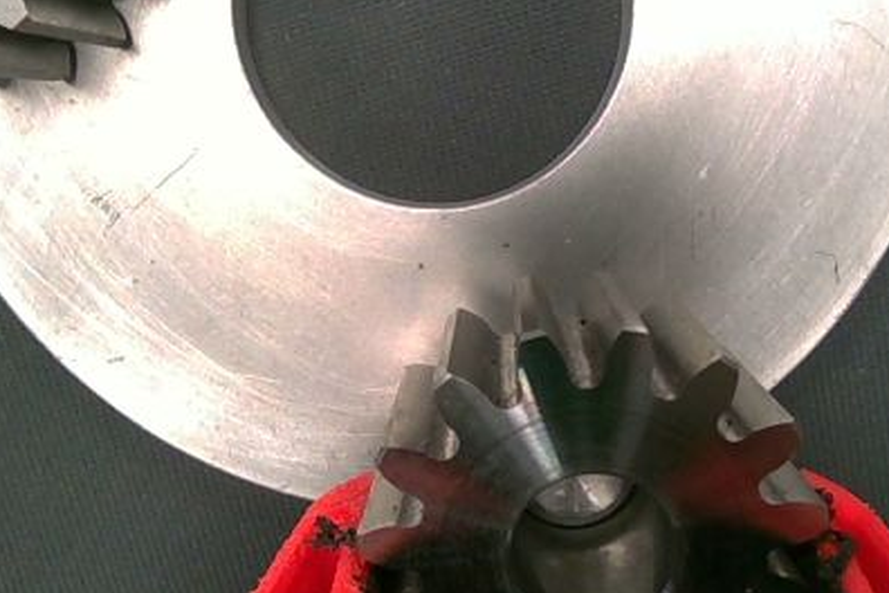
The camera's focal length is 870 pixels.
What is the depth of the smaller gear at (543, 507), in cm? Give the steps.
Physical size ≈ 3.9 cm
Edges: (381, 463), (799, 578)
Apparent size = √((799 − 381)² + (578 − 463)²) = 434 px
Depth = focal length × physical size / apparent size = 870 × 3.9 / 434 = 7.8 cm
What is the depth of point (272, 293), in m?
0.117
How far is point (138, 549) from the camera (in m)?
0.129
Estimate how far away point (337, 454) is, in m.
0.121
